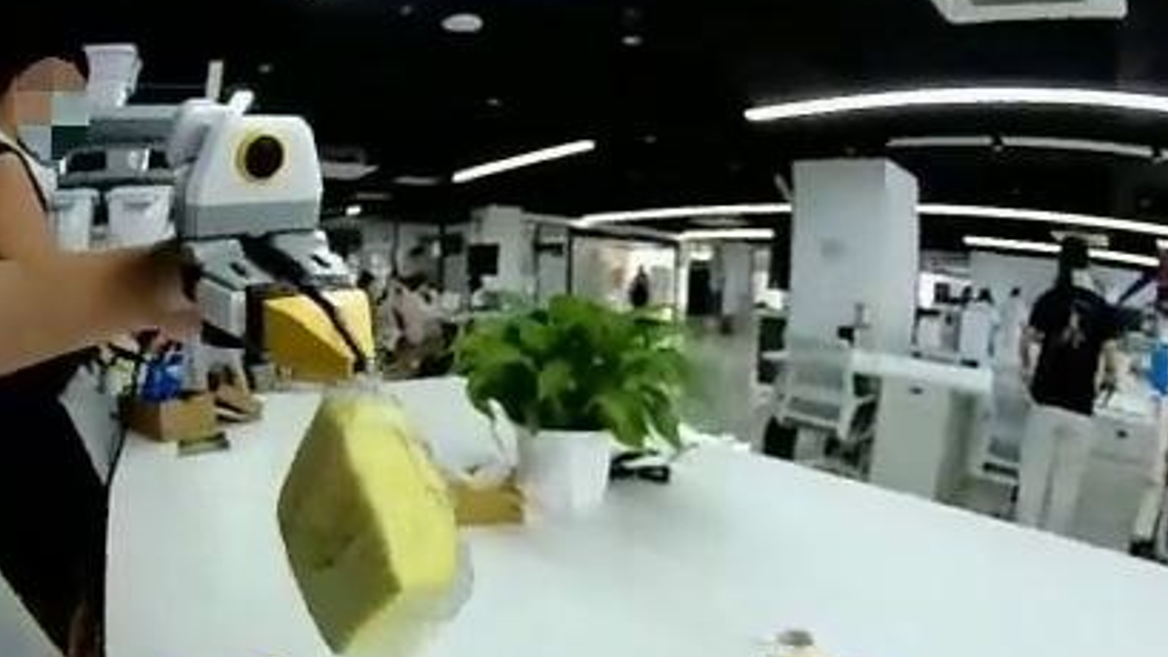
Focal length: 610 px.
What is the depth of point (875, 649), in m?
0.498
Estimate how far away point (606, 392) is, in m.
0.817
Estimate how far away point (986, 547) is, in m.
0.694
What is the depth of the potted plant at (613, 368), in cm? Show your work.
Actual size: about 27.7 cm
Opposite edges: (515, 426), (678, 331)
Apparent size = sqrt((678 - 515)^2 + (426 - 331)^2) = 189 px
Distance from the camera = focal length * actual size / apparent size = 610 * 27.7 / 189 = 89.4 cm
